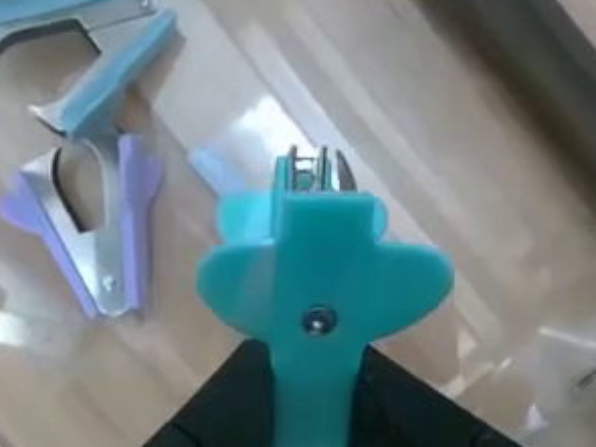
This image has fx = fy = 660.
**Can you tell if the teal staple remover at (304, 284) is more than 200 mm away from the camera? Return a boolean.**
False

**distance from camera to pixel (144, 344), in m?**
0.216 m

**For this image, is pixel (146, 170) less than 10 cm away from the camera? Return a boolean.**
False

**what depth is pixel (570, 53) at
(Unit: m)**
0.204 m

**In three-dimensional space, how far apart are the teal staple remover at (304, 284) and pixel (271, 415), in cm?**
1.8 cm

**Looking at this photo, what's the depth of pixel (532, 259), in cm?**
21.9 cm

